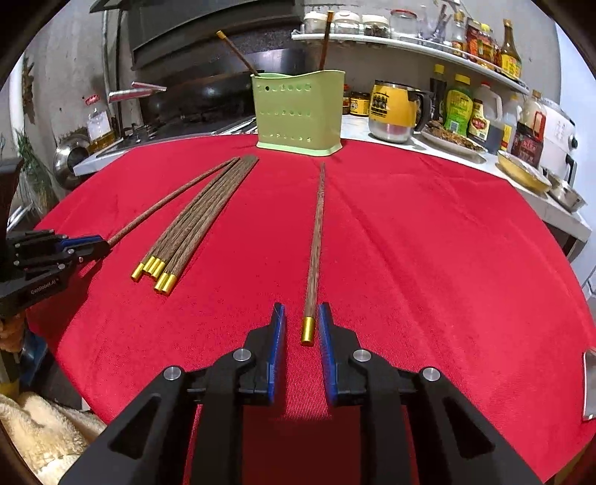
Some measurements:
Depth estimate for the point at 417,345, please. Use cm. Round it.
12 centimeters

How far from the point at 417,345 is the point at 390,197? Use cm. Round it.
17 centimeters

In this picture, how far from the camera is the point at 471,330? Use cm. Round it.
12 centimeters

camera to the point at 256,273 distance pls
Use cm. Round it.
16 centimeters

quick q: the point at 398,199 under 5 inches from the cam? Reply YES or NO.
NO

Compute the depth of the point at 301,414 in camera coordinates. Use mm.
92 millimeters

